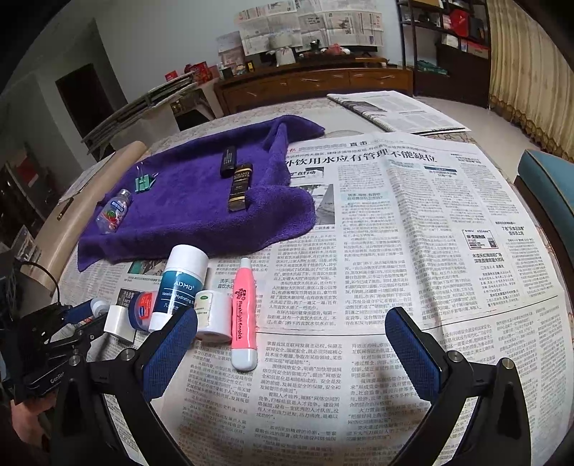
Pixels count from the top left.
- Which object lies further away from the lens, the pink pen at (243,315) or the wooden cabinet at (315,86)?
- It's the wooden cabinet.
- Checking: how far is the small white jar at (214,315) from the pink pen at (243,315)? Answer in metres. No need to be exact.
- I'd say 0.02 metres.
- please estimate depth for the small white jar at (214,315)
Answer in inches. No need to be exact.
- Approximately 5 inches.
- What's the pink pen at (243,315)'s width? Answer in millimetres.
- My estimate is 17 millimetres.
